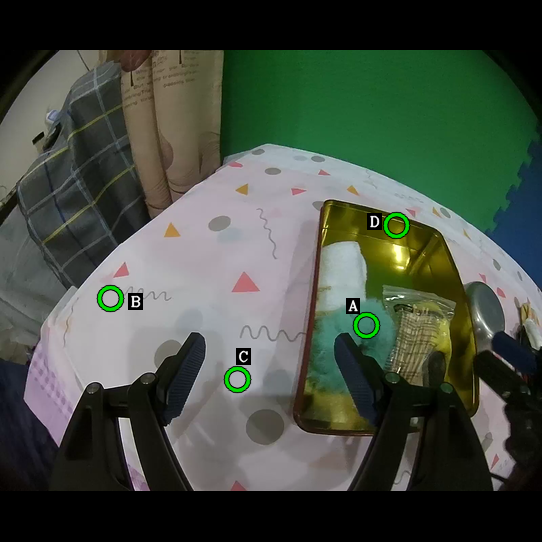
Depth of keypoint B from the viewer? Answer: 20.3 cm.
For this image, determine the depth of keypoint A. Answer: 14.5 cm.
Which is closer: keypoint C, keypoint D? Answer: Keypoint C.
